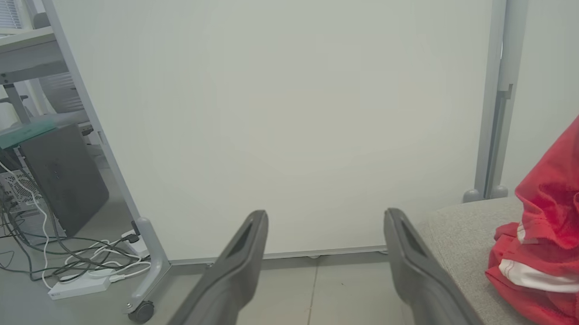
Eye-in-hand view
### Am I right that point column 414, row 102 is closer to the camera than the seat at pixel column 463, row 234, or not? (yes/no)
no

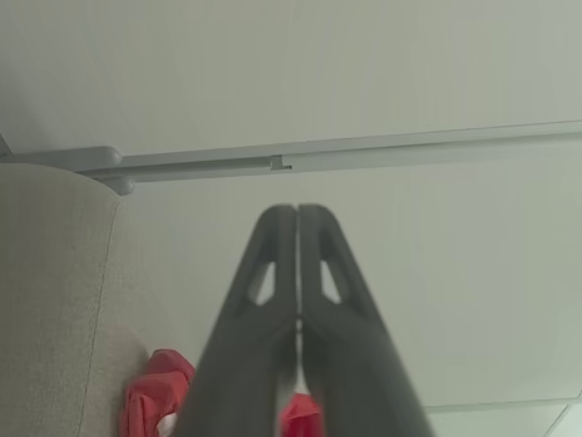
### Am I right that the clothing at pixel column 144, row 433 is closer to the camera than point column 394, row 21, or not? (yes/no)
yes

